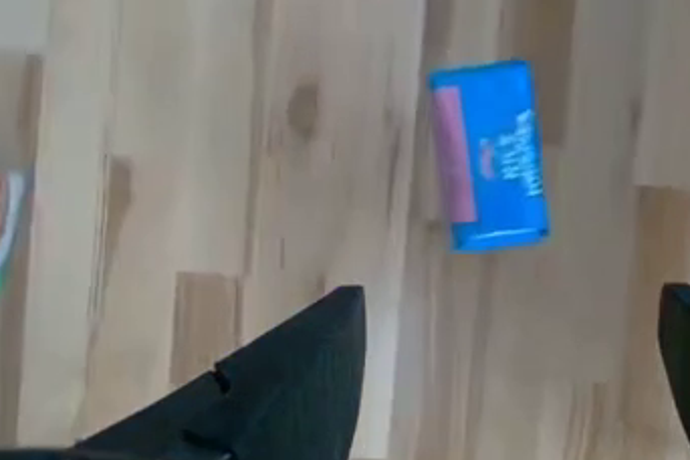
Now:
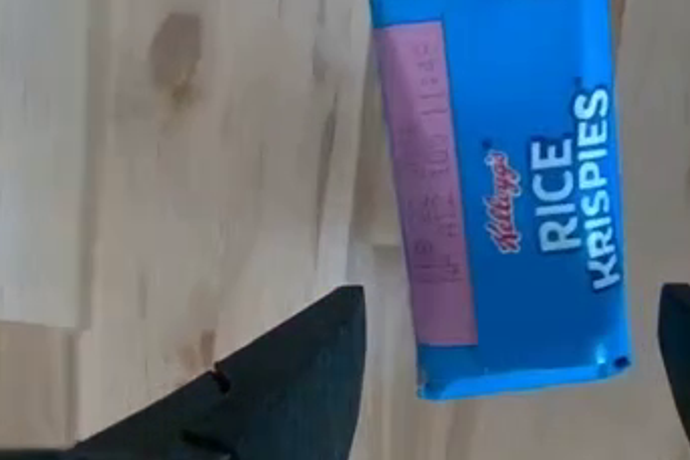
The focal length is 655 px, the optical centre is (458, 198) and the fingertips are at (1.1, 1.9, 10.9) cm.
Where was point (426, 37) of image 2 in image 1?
[454, 95]
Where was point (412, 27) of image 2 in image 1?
[448, 91]
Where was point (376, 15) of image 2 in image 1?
[433, 86]
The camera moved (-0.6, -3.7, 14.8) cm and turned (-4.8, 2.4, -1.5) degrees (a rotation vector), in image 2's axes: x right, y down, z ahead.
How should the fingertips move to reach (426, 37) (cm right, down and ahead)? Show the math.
In image 1: (454, 95)
Lens distortion: small
Without the rotation = (454, 95) rotated by (4.8, -2.4, 1.5) degrees = (430, 37)
Parallax in x = 430 - 426 = 4 px, too small to triangulate
Depth by eye ~ 10.7 cm
Right of the camera = (x - centre x) * depth / focal length = (426 - 458) * 10.7 / 655 = -0.5 cm
Down from the camera = (y - centre y) * depth / focal length = (37 - 198) * 10.7 / 655 = -2.6 cm
From the fingertips = (right, down, depth) - fingertips = (-0.5, -2.6, 10.7) - (1.1, 1.9, 10.9) = (-1.6, -4.5, -0.2) cm
Between the fingers? no
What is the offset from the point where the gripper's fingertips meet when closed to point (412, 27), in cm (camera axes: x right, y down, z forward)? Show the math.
In image 1: (448, 91)
Lens distortion: small, but the point shifts too little to triangulate reliably
Depth by eye ~ 10.7 cm
Right of the camera = (x - centre x) * depth / focal length = (412 - 458) * 10.7 / 655 = -0.8 cm
Down from the camera = (y - centre y) * depth / focal length = (27 - 198) * 10.7 / 655 = -2.8 cm
From the fingertips = (right, down, depth) - fingertips = (-0.8, -2.8, 10.7) - (1.1, 1.9, 10.9) = (-1.9, -4.7, -0.2) cm
Between the fingers? no
